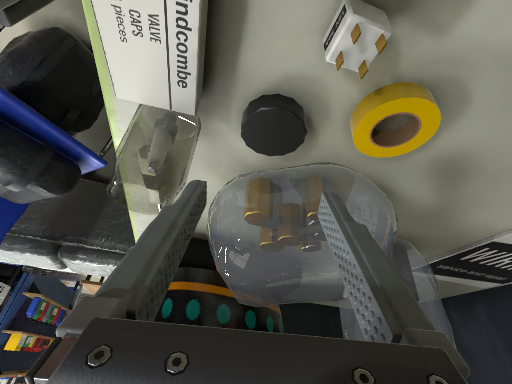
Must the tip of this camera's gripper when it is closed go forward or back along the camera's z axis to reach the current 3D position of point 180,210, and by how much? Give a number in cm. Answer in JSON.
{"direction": "back", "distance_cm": 4.3}

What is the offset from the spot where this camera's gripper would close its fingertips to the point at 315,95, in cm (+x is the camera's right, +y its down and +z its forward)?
(4.3, -8.2, 4.2)

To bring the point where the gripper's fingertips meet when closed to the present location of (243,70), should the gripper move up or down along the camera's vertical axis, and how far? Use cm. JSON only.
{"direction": "up", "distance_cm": 9.6}

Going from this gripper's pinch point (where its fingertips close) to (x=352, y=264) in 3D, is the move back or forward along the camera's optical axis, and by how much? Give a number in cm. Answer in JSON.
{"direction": "back", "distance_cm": 6.1}

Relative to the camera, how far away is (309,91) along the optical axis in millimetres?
208

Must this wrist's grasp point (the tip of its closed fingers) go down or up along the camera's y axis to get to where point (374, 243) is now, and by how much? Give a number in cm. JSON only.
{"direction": "down", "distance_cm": 1.9}

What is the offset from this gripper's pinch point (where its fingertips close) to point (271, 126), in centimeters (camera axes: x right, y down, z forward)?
(0.8, -5.9, 5.0)

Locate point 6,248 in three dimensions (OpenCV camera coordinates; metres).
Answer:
(-1.034, 0.234, 1.080)

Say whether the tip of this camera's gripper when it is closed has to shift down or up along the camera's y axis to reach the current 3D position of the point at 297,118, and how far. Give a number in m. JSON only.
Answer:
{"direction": "up", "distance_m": 0.063}

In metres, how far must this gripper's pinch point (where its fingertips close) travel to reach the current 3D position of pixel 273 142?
0.08

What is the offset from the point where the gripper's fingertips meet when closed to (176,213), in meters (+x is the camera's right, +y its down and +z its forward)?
(-0.042, 0.006, -0.046)

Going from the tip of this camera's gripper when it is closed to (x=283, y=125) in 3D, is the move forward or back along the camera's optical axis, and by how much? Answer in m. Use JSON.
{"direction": "forward", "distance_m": 0.048}

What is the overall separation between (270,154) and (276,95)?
5.6 centimetres

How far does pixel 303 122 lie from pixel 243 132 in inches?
2.03

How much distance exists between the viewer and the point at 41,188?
0.72 meters

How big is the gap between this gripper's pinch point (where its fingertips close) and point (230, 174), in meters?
0.14

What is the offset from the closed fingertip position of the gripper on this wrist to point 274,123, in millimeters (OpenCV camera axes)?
(11, -60, 47)

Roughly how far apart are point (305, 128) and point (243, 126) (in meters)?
0.05

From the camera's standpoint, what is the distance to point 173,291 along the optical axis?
0.38m

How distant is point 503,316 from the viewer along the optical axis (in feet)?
1.86
